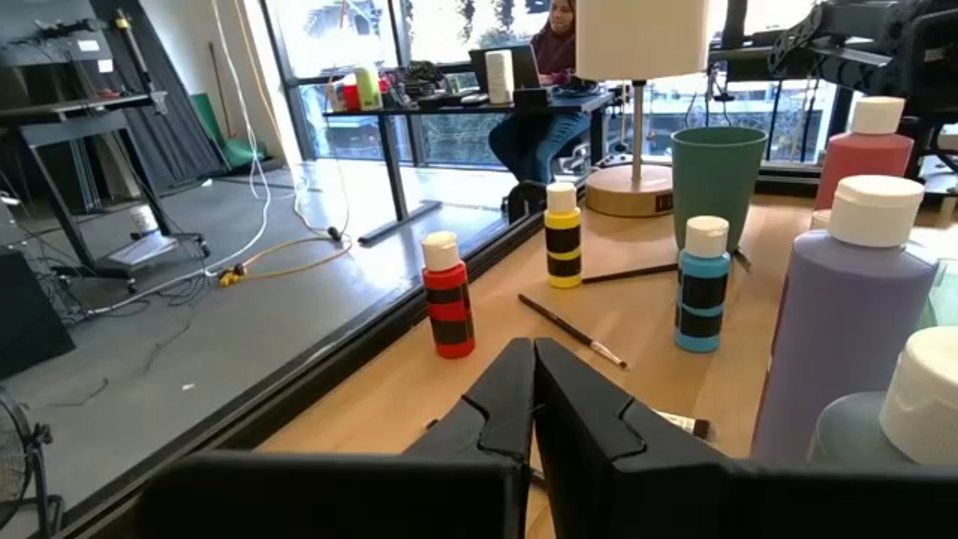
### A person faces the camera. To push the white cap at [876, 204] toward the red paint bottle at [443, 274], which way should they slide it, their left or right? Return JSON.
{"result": "right"}

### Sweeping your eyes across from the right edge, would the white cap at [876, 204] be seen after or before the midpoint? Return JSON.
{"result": "before"}

